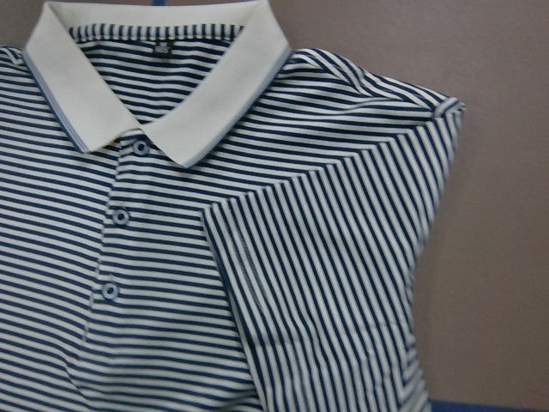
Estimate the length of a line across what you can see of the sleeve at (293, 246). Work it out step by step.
Actual size ≈ 13.5 cm
Endpoints: (208, 236), (416, 261)
Size in the image = √((416 - 208)² + (261 - 236)²) = 209 px
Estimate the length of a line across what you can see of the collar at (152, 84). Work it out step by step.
Actual size ≈ 16.5 cm
Endpoints: (40, 85), (268, 83)
Size in the image = √((268 - 40)² + (85 - 83)²) = 228 px
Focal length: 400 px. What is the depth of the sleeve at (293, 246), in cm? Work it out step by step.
Distance from the camera = focal length × actual size / size in the image = 400 × 13.5 / 209 = 25.8 cm
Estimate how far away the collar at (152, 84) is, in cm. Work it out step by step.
Distance from the camera = focal length × actual size / size in the image = 400 × 16.5 / 228 = 28.9 cm
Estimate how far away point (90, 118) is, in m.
0.277
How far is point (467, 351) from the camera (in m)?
0.247
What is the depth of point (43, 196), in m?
0.271
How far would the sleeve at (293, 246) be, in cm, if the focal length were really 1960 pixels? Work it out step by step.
Distance from the camera = focal length × actual size / size in the image = 1960 × 13.5 / 209 = 126.6 cm
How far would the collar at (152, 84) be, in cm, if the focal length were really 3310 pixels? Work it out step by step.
Distance from the camera = focal length × actual size / size in the image = 3310 × 16.5 / 228 = 239.5 cm
